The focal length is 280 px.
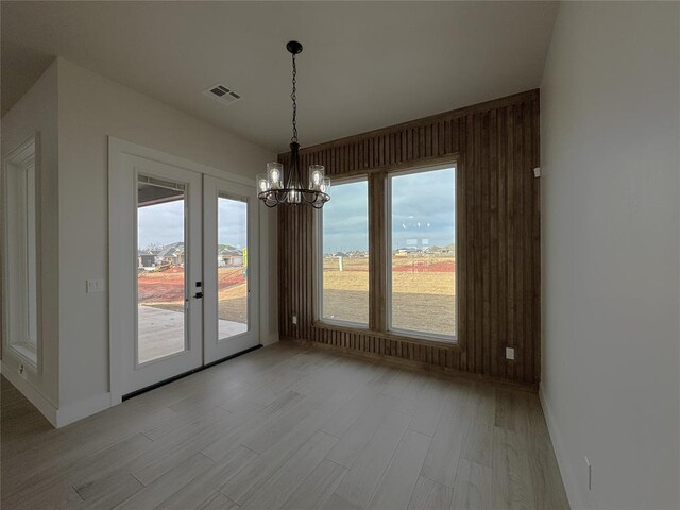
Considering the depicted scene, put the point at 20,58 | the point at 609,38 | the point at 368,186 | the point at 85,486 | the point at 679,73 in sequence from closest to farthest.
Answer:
the point at 679,73 → the point at 609,38 → the point at 85,486 → the point at 20,58 → the point at 368,186

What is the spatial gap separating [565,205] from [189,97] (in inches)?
142

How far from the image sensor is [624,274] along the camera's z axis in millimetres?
1039

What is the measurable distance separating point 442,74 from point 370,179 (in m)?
1.48

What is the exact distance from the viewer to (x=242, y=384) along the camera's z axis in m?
3.13

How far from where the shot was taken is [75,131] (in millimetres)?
2494

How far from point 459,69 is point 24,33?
3.53 meters

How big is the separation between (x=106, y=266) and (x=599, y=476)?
12.4 feet

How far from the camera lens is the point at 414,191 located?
144 inches

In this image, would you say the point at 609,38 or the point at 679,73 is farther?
the point at 609,38

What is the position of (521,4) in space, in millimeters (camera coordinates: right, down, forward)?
(1235, -1706, 1903)

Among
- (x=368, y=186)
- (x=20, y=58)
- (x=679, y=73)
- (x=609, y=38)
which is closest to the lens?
(x=679, y=73)

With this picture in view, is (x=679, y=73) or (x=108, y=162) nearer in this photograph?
(x=679, y=73)

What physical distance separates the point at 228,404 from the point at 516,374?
2.96 meters

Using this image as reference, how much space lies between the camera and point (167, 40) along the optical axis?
2.23m

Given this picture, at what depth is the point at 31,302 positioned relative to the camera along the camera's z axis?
10.7 ft

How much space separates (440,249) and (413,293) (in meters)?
0.67

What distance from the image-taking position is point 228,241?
392 centimetres

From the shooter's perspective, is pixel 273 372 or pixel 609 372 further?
pixel 273 372

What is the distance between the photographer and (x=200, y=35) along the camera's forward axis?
2.18m

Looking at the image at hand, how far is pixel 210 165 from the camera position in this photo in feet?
11.9

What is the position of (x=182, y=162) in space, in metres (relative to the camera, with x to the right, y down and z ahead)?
(-1.87, -1.10, 3.30)

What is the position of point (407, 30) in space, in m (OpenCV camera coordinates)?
(0.52, -1.72, 2.14)
